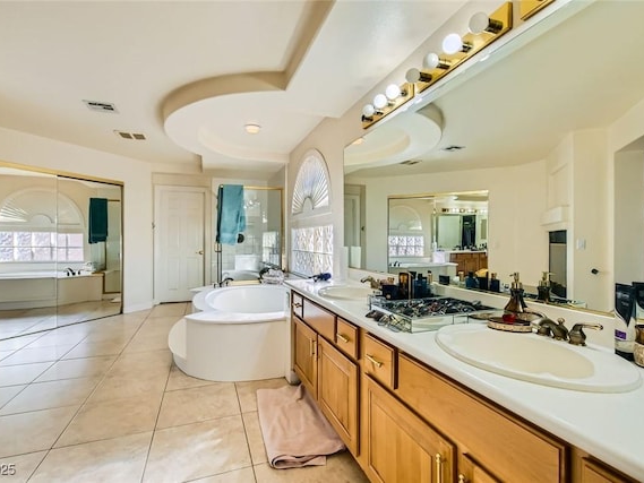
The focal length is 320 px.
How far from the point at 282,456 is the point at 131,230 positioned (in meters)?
4.43

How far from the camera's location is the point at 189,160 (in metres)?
4.99

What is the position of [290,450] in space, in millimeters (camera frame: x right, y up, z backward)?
(-176, -1150, -1751)

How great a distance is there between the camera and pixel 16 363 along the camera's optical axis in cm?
294

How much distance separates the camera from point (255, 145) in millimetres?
4137

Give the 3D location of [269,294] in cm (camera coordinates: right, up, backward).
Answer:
(-66, -66, -397)

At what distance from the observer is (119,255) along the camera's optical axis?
4967 mm

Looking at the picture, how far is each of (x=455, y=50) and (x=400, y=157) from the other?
2.34ft

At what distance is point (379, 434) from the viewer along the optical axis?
130 cm

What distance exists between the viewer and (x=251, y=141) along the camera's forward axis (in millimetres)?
3992

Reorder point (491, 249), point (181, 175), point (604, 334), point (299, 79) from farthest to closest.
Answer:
point (181, 175), point (299, 79), point (491, 249), point (604, 334)

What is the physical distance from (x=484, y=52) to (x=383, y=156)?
2.99 ft

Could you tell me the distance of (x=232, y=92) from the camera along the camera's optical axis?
235cm

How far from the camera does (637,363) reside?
889 millimetres

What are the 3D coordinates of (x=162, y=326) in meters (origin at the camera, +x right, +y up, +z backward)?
(-2.11, -1.12, -4.16)

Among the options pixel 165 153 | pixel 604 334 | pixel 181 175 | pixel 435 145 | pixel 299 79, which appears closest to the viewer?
pixel 604 334

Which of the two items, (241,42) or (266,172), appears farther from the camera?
(266,172)

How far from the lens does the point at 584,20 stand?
1.09 m

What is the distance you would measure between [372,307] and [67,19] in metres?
2.29

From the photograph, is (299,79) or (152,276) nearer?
(299,79)

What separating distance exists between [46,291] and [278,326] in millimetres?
4637

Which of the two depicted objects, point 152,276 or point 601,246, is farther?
point 152,276

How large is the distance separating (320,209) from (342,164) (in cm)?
62
